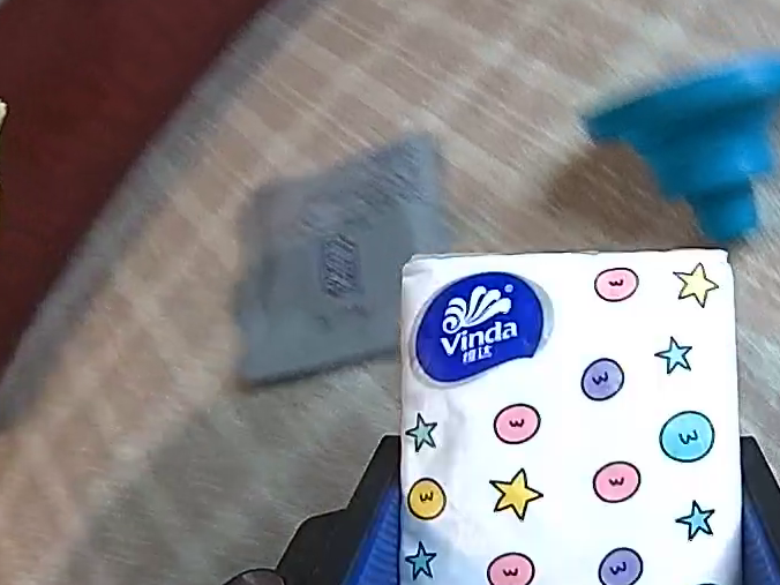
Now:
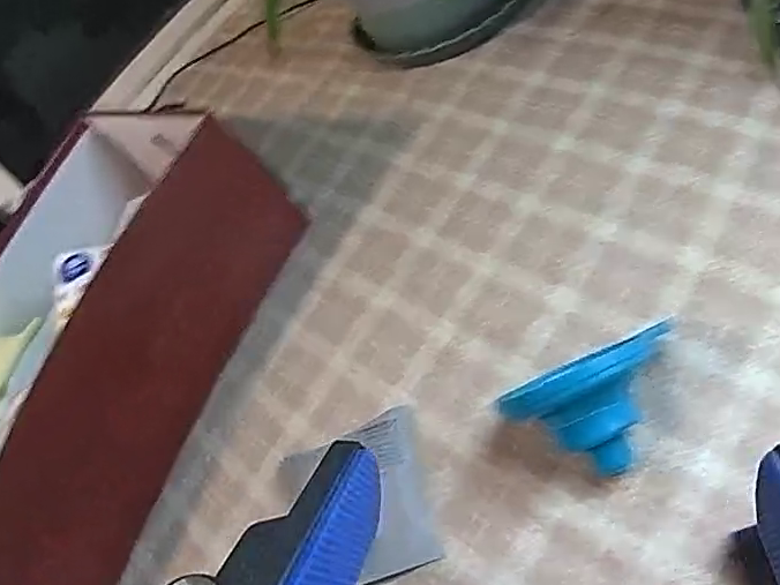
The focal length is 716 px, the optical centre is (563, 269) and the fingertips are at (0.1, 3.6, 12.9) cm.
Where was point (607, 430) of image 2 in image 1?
[735, 171]
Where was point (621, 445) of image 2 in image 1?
[746, 203]
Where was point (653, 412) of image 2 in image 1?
out of view
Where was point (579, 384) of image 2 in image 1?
[705, 96]
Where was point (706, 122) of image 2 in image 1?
out of view
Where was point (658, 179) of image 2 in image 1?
out of view
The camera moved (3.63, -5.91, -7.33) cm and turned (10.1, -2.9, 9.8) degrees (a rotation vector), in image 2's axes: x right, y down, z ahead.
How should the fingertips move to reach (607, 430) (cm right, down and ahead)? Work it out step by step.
Same point in image 1: (735, 171)
Lens distortion: small
Corrected for the turn = (735, 171) rotated by (-10.1, 2.9, -9.8) degrees = (763, 266)
Disparity in y = 266 - 430 = -164 px
Pixels from centre = 266 - 269 = -3 px
Depth = (focal length * move down - pixels from centre * move ahead) / disparity = (716 * (-5.91) - (-3) * (-7.33)) / (-164) = (-4231.56 - 21.99) / (-164) = -4253.55 / (-164) = 25.9 cm
Right of the camera = (x - centre x) * depth / focal length = (607 - 563) * 25.9 / 716 = 1.6 cm
Down from the camera = (y - centre y) * depth / focal length = (430 - 269) * 25.9 / 716 = 5.8 cm
Offset = (right, down, depth) - fingertips = (1.6, 5.8, 25.9) - (0.1, 3.6, 12.9) = (1.5, 2.2, 13.0) cm
If I closed now, would that point be between the fingertips? no
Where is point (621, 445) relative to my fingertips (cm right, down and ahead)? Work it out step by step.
Same point in image 1: (746, 203)
Lens distortion: small
Corrected for the turn = (746, 203) rotated by (-10.1, 2.9, -9.8) degrees = (781, 295)
Disparity in x = 781 - 621 = 160 px
Pixels from centre = 781 - 563 = 218 px
Depth = (focal length * move right - pixels from centre * move ahead) / disparity = (716 * 3.63 - 218 * (-7.33)) / 160 = (2599.08 - (-1597.94)) / 160 = 4197.02 / 160 = 26.2 cm
Right of the camera ~ 2.2 cm
Down from the camera ~ 6.6 cm
Offset = (right, down, depth) - fingertips = (2.2, 6.6, 26.2) - (0.1, 3.6, 12.9) = (2.1, 3.0, 13.3) cm
If I closed now, would that point be between the fingertips? no
